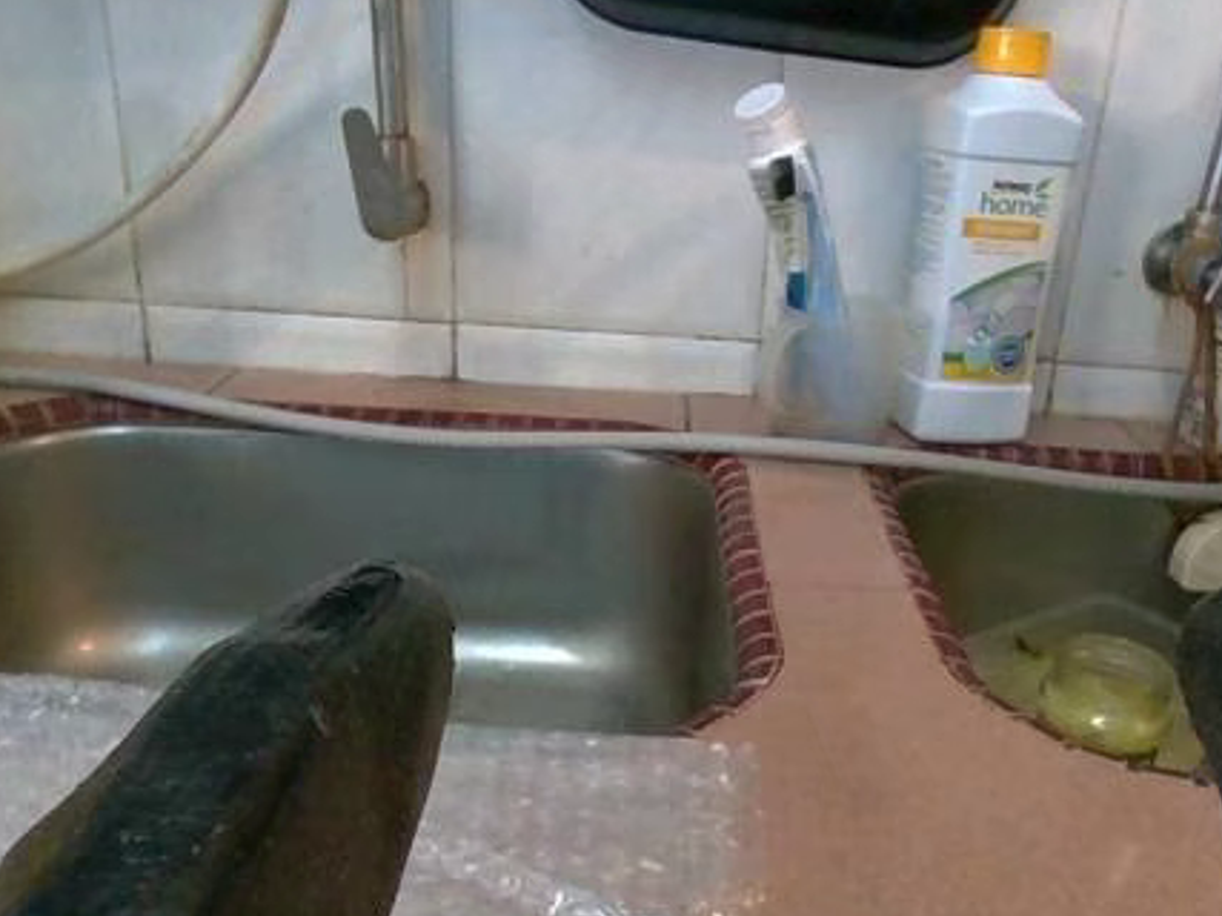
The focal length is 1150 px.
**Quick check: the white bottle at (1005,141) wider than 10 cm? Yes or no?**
no

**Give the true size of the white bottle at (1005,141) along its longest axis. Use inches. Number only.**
8.9

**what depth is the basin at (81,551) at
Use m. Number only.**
0.649

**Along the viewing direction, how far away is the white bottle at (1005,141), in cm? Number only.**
61.1

